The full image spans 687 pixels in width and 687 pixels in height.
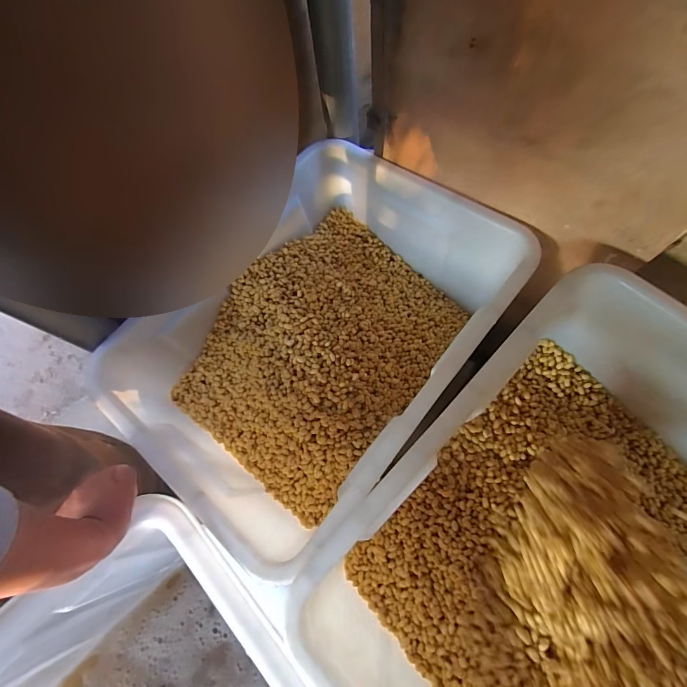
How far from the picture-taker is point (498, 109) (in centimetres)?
44.3

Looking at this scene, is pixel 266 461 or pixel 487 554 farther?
pixel 266 461

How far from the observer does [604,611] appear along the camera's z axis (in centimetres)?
38.5

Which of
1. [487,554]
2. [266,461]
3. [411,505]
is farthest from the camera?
[266,461]

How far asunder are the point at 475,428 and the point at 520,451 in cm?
7.1

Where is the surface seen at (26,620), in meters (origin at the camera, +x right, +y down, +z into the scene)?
(-0.365, 0.319, 0.412)

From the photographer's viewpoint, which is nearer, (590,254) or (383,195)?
(590,254)

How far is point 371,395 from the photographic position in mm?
596

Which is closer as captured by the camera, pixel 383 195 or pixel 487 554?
pixel 487 554

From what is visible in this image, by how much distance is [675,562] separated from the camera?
1.235 ft

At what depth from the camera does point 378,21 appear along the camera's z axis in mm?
494

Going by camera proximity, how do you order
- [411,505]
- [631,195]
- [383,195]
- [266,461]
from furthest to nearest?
1. [383,195]
2. [266,461]
3. [411,505]
4. [631,195]

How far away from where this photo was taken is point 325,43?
0.60 metres

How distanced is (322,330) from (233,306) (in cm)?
18.4

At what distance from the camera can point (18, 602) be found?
1.358 feet

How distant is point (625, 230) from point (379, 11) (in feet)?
1.43

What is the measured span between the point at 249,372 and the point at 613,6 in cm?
63.4

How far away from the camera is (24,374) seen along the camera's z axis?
1.40 metres

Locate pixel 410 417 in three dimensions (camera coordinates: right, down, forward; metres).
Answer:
(0.087, 0.096, 0.463)

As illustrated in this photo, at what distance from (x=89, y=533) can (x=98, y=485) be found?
6.8 centimetres

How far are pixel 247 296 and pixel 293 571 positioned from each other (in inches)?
17.81

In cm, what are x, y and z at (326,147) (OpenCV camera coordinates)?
(-3.4, -38.9, 70.6)

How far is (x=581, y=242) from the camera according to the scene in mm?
502
